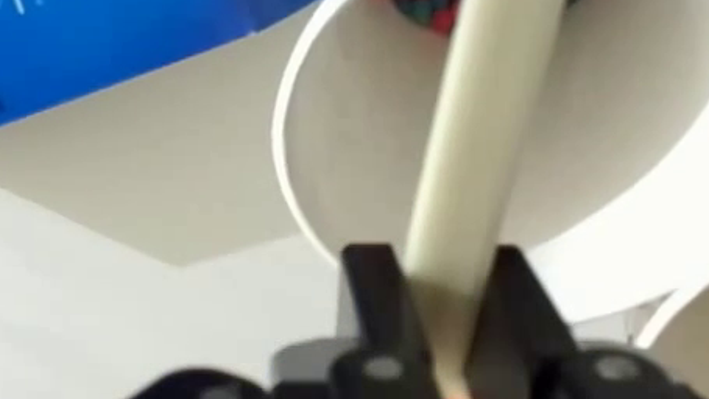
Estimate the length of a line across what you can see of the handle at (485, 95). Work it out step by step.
Physical size: about 1.2 cm
Edge pixels: (441, 84), (533, 107)
Apparent size = sqrt((533 - 441)^2 + (107 - 84)^2) = 95 px
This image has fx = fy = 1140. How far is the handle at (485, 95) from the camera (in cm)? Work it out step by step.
Distance = focal length * physical size / apparent size = 1140 * 1.2 / 95 = 14.4 cm
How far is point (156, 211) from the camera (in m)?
0.366
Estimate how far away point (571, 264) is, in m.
0.233
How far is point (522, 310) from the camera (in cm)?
14.6
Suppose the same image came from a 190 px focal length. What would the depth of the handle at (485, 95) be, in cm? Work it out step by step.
Distance = focal length * physical size / apparent size = 190 * 1.2 / 95 = 2.4 cm
